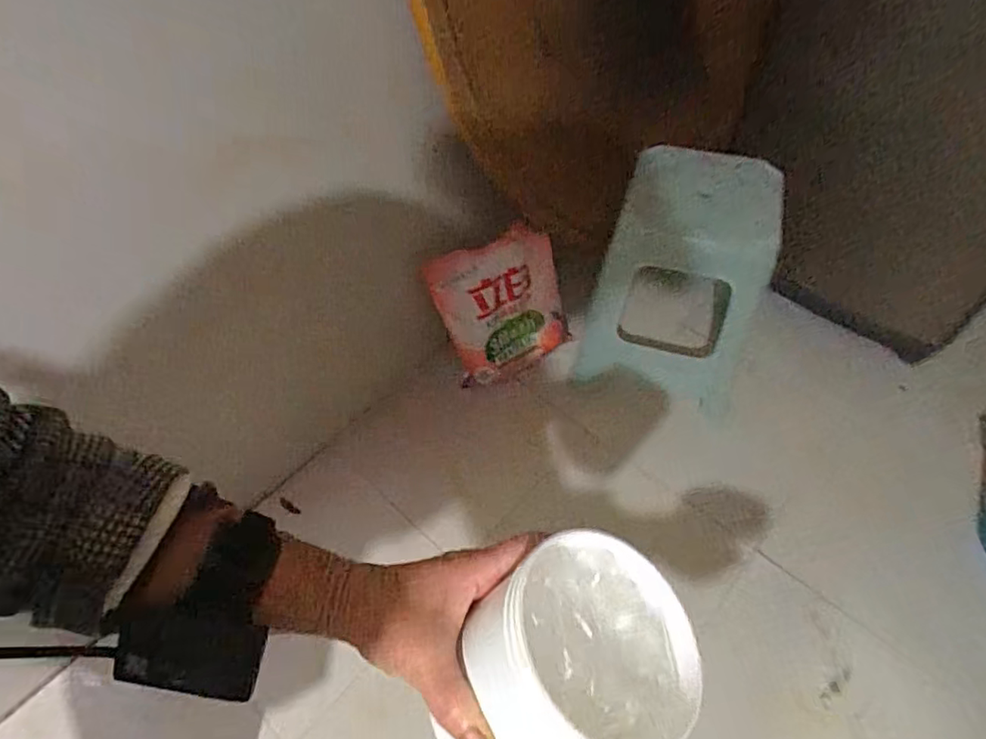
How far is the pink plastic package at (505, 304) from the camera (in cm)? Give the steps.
Opposite edges: (461, 249), (508, 377)
Actual size ~ 30.5 cm
Size in pixels = sqrt((508 - 461)**2 + (377 - 249)**2) = 136 px
Focal length ~ 570 px
Distance from the camera = focal length * actual size / size in pixels = 570 * 30.5 / 136 = 127.8 cm
